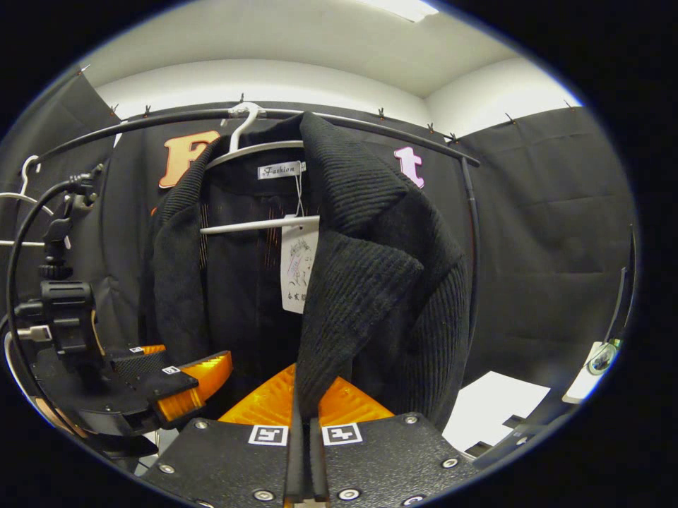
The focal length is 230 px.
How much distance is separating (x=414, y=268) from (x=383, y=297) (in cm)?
2.3

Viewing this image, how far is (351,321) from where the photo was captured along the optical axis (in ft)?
0.364

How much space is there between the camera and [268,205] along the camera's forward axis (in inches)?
9.04

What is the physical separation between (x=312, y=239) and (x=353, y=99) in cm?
212.1

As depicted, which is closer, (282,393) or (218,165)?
(282,393)

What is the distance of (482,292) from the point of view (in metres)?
1.141

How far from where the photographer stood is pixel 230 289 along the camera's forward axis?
0.221 meters

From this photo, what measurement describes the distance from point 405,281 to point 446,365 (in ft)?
0.269

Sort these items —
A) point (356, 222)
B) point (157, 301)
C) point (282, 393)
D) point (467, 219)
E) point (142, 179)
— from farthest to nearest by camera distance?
point (467, 219)
point (142, 179)
point (157, 301)
point (356, 222)
point (282, 393)

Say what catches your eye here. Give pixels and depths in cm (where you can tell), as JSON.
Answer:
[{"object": "rail", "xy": [165, 120], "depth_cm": 19.8}, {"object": "white hanger", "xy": [234, 141]}, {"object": "black jacket", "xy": [356, 282], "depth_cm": 11.6}]

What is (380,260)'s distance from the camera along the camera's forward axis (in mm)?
117

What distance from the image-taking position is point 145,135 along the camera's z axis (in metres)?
0.662

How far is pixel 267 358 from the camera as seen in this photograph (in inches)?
8.79

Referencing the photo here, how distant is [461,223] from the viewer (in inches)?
53.61

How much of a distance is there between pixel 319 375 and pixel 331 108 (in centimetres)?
149.3

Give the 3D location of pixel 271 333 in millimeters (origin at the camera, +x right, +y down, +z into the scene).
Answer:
(-72, 100, 227)

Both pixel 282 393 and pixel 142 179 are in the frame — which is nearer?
pixel 282 393

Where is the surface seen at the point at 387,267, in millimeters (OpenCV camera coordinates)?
(25, 8, 115)
